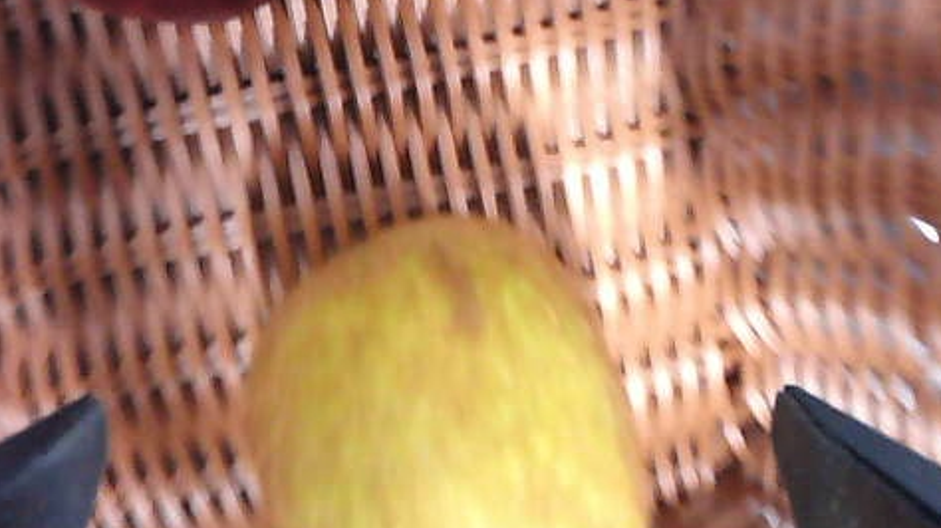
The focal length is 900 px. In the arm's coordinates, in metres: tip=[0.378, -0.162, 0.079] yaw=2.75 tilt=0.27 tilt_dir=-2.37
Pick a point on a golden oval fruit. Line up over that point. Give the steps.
Golden oval fruit: at (449, 447)
Going straight down, the gripper lands at: (451, 415)
Offset right in the picture ≈ 0.000 m
Offset up in the picture ≈ -0.002 m
Picture right, in the arm's axes = (cos(yaw), sin(yaw)) = (cos(2.75), sin(2.75)) = (-0.924, 0.382)
Picture up, in the arm's axes = (-sin(yaw), cos(yaw)) = (-0.382, -0.924)
Move = offset right × picture right + offset up × picture up = 0.000 × (-0.924, 0.382) + (-0.002) × (-0.382, -0.924) = (0.001, 0.002) m
New position = tip + move = (0.378, -0.162) + (0.001, 0.002) = (0.379, -0.160) m
Distance to move = √(0.001² + 0.002²) = 0.002 m
Lined up before moving (within 0.02 m)? 0.002 < 0.02, so yes
